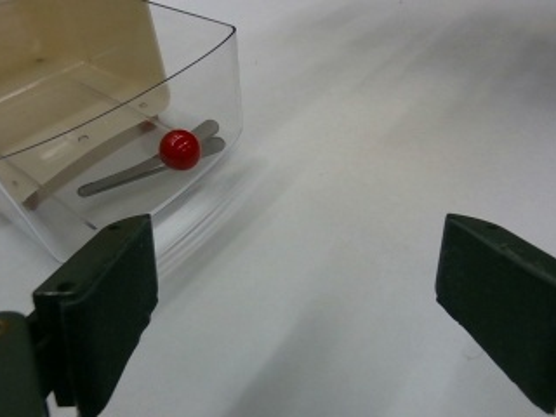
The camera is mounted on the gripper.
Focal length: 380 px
The point at 506,277 and the point at 412,146: which is further from the camera? Reply in plain English.
The point at 412,146 is further away.
The point at 139,89 or the point at 256,341: which one is nearer the camera? Reply in plain English.
Pretty sure it's the point at 256,341.
I want to know how far the point at 412,146 is from the point at 537,315. Reply in plain English.
Just about 7.8 inches.
